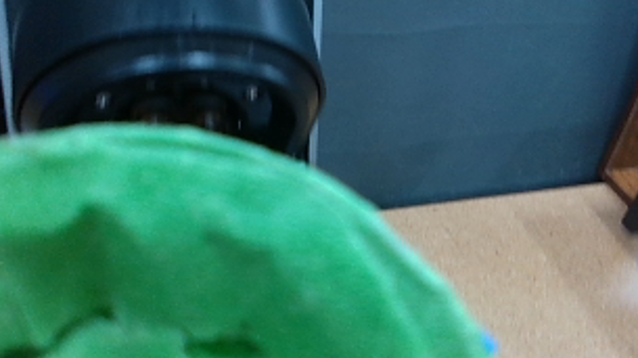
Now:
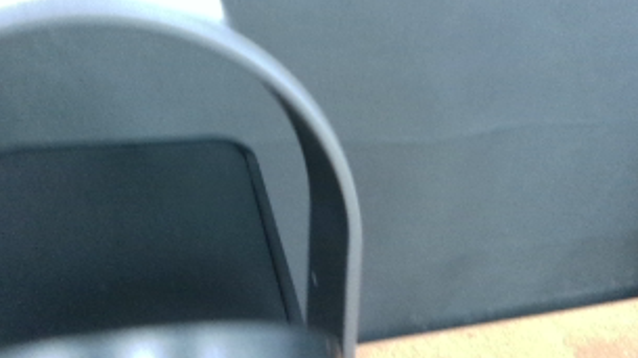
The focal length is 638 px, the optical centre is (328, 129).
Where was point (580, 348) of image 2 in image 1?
[529, 221]
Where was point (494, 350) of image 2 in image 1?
[455, 220]
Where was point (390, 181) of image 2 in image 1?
[364, 69]
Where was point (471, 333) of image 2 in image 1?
[436, 208]
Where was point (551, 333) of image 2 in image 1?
[504, 209]
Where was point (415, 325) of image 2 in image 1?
[388, 204]
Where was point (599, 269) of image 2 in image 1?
[548, 159]
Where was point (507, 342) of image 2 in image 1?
[466, 214]
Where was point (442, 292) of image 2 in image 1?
[411, 174]
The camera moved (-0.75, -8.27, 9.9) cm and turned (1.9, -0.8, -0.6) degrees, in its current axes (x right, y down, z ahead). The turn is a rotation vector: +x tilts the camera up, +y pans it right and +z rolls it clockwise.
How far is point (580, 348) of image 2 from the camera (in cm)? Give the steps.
Same point in image 1: (529, 221)
Lens distortion: small
Corrected for the turn = (529, 221) rotated by (-1.9, 0.8, 0.6) degrees = (539, 245)
Shift in y = 245 - 348 = -103 px
Pixels from centre = 245 - 129 = 116 px
Depth = (focal length * move down - pixels from centre * move ahead) / shift = (638 * (-8.27) - 116 * 9.9) / (-103) = (-5276.26 - 1148.4) / (-103) = -6424.66 / (-103) = 62.4 cm
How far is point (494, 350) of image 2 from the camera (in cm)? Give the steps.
Same point in image 1: (455, 220)
Lens distortion: small
Corrected for the turn = (455, 220) rotated by (-1.9, 0.8, 0.6) degrees = (464, 243)
Shift in y = 243 - 350 = -107 px
Pixels from centre = 243 - 129 = 114 px
Depth = (focal length * move down - pixels from centre * move ahead) / shift = (638 * (-8.27) - 114 * 9.9) / (-107) = (-5276.26 - 1128.6) / (-107) = -6404.86 / (-107) = 59.9 cm
